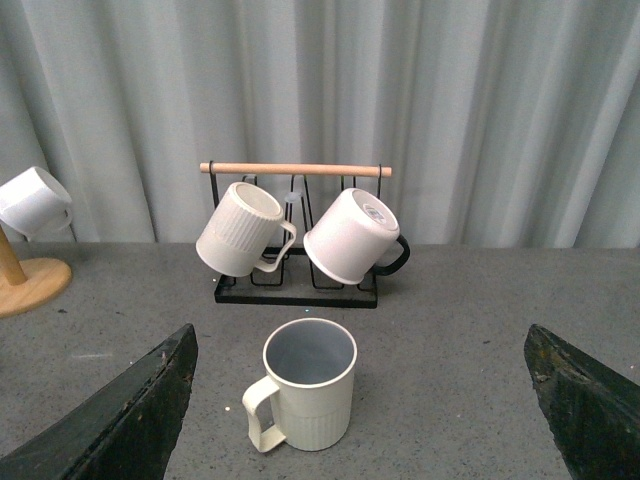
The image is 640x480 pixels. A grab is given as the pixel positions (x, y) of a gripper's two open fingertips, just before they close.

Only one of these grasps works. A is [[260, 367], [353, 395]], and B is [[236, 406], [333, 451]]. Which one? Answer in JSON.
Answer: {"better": "A", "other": "off_balance"}

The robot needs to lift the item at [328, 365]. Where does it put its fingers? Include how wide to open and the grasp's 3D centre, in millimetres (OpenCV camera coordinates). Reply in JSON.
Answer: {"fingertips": [[261, 365], [355, 390]], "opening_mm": 90, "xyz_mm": [-12, 119, 358]}

